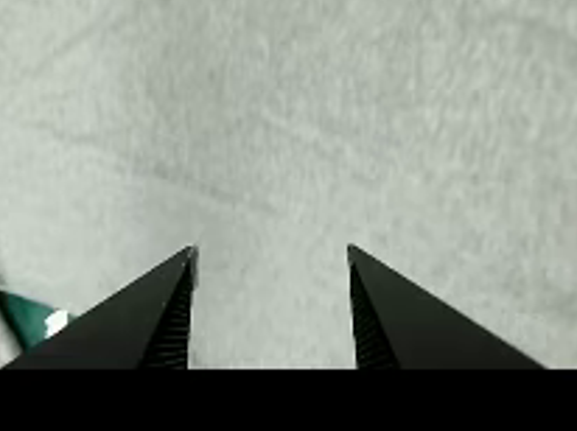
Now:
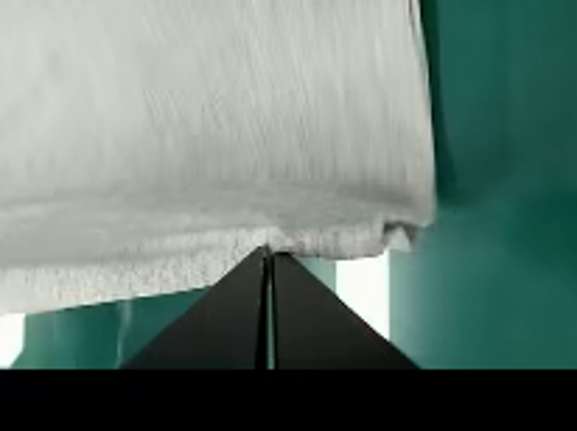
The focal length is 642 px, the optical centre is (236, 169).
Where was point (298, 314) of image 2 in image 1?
on the gripper
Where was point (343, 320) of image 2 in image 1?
on the gripper
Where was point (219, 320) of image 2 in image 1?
on the gripper
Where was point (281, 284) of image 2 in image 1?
on the gripper
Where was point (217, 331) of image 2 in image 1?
on the gripper
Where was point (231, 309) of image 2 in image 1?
on the gripper
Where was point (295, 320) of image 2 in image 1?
on the gripper
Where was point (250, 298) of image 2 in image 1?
on the gripper
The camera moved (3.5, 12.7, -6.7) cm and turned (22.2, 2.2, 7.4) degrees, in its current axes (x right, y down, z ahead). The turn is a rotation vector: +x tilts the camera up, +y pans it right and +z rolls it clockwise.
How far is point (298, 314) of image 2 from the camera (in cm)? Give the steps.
Same point in image 1: it moves with the camera, so can't triangulate
Estimated depth: about 12.5 cm
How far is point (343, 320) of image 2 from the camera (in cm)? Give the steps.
Same point in image 1: it moves with the camera, so can't triangulate
Estimated depth: about 12.1 cm
